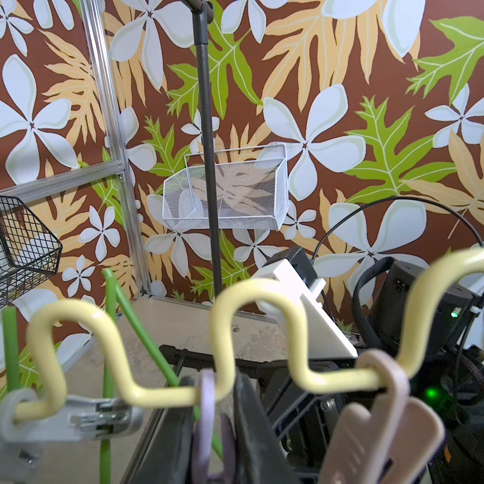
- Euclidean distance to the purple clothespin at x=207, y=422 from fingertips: 2.3 centimetres
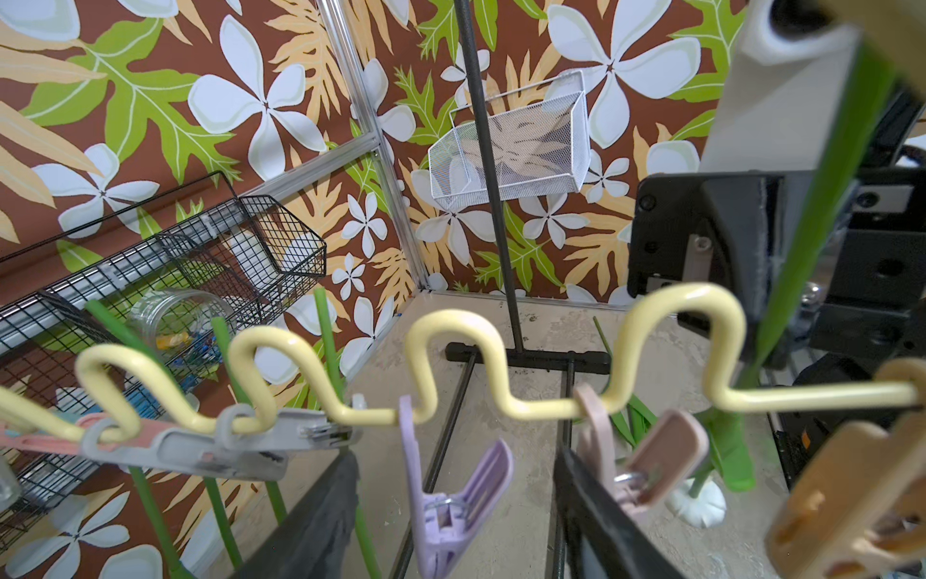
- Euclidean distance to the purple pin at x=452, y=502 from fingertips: 0.9 centimetres
